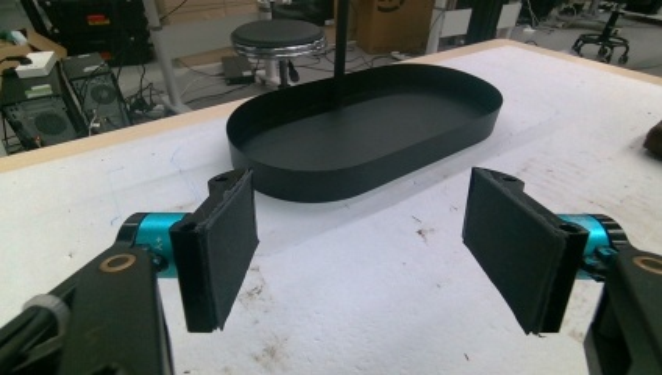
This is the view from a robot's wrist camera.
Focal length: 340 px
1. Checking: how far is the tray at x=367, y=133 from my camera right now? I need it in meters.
around 0.346 m
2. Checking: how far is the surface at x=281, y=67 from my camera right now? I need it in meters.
around 1.165 m
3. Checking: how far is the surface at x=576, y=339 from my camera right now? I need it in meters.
around 0.178 m
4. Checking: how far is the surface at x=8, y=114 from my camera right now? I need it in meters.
around 1.063 m
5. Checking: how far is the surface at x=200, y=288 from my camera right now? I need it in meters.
around 0.074 m
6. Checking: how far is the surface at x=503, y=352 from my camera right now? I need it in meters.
around 0.172 m
